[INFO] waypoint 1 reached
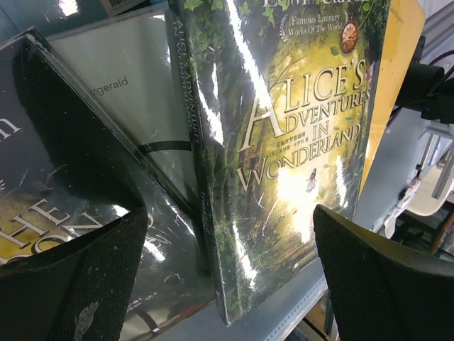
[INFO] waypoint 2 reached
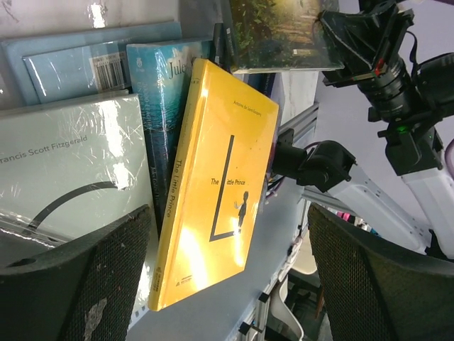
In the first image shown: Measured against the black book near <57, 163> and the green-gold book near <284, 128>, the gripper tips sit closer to the green-gold book.
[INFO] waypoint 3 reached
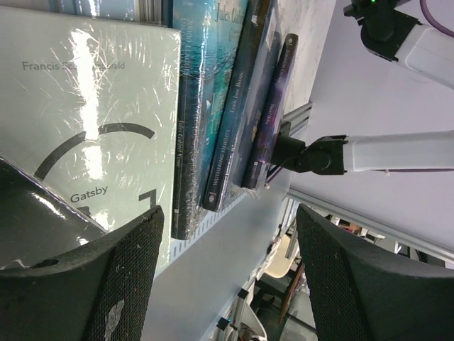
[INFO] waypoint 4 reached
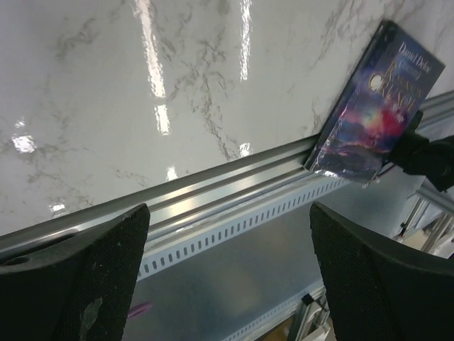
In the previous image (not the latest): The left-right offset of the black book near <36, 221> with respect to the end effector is 10.0 cm to the left.
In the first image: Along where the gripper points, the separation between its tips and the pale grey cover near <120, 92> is 3.2 cm.
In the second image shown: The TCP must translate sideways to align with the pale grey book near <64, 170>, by 10.8 cm to the left.
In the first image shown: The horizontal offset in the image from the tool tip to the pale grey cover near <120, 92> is 5.1 cm to the left.
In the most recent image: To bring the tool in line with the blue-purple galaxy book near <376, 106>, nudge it right.
